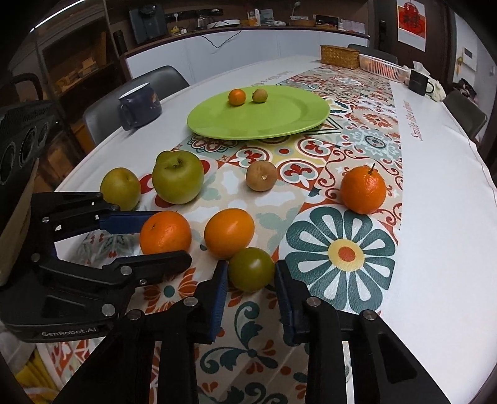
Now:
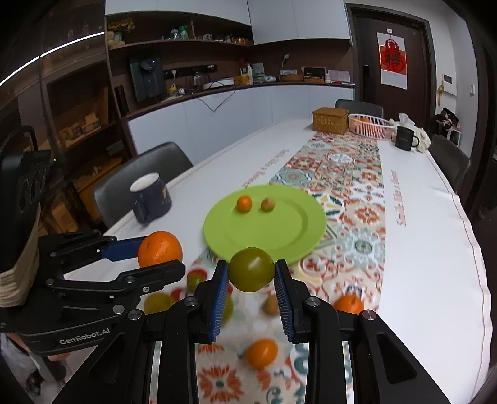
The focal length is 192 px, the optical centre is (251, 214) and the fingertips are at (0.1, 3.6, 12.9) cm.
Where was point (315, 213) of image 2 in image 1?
[316, 105]
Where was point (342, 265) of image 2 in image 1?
[351, 152]
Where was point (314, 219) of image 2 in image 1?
[315, 109]
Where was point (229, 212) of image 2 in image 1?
[220, 105]
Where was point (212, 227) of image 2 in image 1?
[199, 116]
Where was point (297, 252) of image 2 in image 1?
[293, 127]
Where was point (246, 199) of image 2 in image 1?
[238, 91]
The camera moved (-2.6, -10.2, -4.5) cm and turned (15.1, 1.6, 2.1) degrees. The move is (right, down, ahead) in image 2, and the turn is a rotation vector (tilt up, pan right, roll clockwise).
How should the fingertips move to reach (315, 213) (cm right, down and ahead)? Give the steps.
Same point in image 1: (316, 105)
Lens distortion: too large to triangulate
Depth ~ 33.5 cm
Right of the camera ~ 11.6 cm
Down from the camera ~ -0.1 cm
From the fingertips = (right, down, depth) - fingertips = (11.6, -0.1, 33.5) - (0.1, 3.6, 12.9) = (11.5, -3.7, 20.6) cm
Is that point where the fingertips would close? no
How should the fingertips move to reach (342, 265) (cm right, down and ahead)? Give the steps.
Same point in image 1: (351, 152)
Lens distortion: too large to triangulate
Depth ~ 26.1 cm
Right of the camera ~ 13.8 cm
Down from the camera ~ 7.8 cm
From the fingertips = (right, down, depth) - fingertips = (13.8, 7.8, 26.1) - (0.1, 3.6, 12.9) = (13.7, 4.2, 13.2) cm
Is that point where the fingertips would close? no
